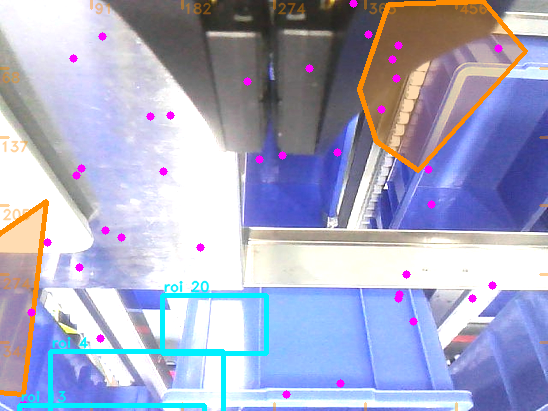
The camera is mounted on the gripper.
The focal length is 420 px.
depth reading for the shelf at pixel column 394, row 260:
58.6 centimeters
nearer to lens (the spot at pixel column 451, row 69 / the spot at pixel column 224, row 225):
the spot at pixel column 224, row 225
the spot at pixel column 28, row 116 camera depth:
28.2 centimeters
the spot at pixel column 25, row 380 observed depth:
55.9 centimeters
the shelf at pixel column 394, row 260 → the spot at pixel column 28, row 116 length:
45.9 centimeters
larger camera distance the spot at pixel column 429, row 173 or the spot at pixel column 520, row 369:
the spot at pixel column 429, row 173
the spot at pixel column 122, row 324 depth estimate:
62.7 centimeters
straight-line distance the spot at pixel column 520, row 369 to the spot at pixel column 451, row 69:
51.8 centimeters
